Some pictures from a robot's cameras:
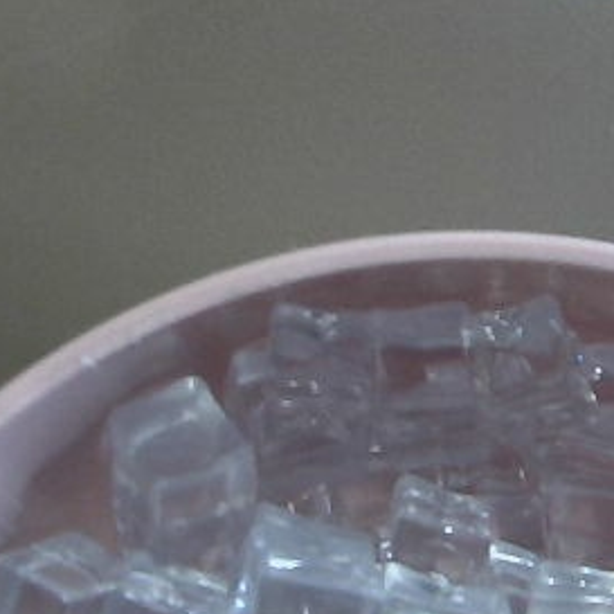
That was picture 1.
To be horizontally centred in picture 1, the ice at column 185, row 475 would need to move right.
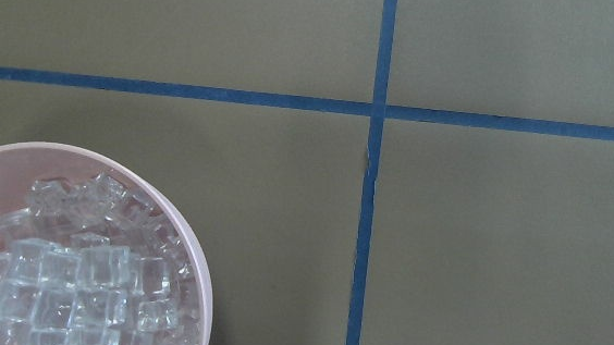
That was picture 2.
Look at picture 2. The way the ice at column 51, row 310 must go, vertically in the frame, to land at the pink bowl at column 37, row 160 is up.
